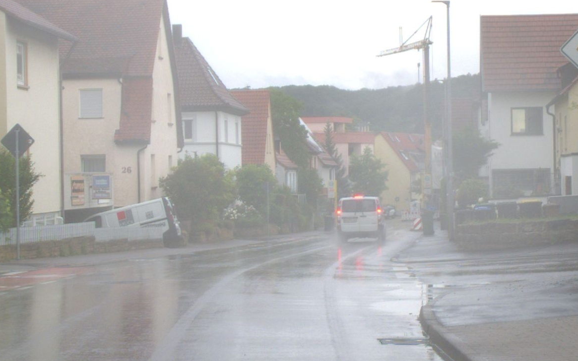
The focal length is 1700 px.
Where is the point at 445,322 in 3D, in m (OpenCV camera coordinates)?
(1.61, 1.45, 17.53)

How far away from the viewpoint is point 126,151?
70.3 meters

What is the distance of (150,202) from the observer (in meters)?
62.8

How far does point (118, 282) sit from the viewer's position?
70.3 meters

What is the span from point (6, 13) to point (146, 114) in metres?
20.5

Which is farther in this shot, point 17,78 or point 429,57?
point 17,78

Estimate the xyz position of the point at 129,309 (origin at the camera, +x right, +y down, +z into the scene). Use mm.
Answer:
(-6607, 5300, 70334)

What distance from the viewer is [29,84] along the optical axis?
5083cm

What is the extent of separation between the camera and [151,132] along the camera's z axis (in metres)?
70.1

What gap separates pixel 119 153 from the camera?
70694mm

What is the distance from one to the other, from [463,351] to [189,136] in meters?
63.6

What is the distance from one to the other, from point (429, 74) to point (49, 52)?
120 feet

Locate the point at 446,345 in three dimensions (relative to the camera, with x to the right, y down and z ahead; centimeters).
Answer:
(151, 157, 1631)

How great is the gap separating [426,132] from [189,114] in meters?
60.4

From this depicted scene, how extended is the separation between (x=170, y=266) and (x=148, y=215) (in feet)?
6.72

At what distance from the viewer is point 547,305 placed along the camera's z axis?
18.0 metres

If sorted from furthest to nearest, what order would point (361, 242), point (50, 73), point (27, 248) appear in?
point (361, 242)
point (50, 73)
point (27, 248)

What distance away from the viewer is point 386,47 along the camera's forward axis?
18.1m

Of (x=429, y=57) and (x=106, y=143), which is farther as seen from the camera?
(x=106, y=143)

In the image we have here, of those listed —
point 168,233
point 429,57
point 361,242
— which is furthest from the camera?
point 361,242

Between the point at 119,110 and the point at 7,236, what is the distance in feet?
107

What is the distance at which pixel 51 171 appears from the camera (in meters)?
48.5

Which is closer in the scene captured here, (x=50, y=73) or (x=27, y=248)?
(x=27, y=248)
